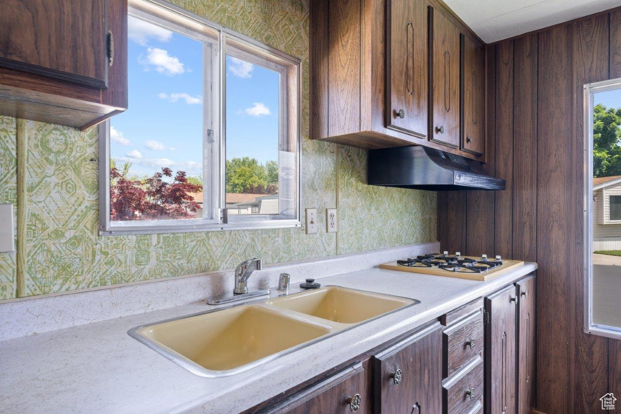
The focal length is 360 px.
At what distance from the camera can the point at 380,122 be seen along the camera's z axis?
1.51 m

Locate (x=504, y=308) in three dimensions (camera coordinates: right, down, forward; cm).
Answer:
(93, 49, 176)

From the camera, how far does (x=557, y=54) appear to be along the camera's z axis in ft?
7.14

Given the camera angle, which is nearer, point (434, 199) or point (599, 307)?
point (599, 307)

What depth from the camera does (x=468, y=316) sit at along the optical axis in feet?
4.70

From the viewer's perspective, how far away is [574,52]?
212cm

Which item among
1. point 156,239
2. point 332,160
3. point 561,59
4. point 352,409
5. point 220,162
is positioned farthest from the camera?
point 561,59

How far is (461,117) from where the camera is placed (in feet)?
6.82

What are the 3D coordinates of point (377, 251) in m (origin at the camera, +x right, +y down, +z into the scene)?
(0.38, 0.25, 2.04)

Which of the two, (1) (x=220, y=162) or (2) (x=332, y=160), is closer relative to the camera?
(1) (x=220, y=162)

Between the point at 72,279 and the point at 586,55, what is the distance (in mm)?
2701

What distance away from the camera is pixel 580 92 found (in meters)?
2.11

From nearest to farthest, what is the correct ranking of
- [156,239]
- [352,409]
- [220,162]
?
[352,409] → [156,239] → [220,162]

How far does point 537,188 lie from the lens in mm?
2236

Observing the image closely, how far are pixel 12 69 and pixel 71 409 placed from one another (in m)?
0.59

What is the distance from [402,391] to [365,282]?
1.91 ft

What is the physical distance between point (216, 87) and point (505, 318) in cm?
169

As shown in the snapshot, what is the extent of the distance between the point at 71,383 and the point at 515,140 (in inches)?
99.4

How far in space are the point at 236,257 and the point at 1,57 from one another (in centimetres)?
92

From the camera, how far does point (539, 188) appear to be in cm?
223

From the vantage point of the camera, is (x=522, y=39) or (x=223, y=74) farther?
(x=522, y=39)

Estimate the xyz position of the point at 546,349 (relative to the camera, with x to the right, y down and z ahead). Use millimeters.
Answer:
(1420, 860, 2197)

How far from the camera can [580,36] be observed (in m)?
2.10
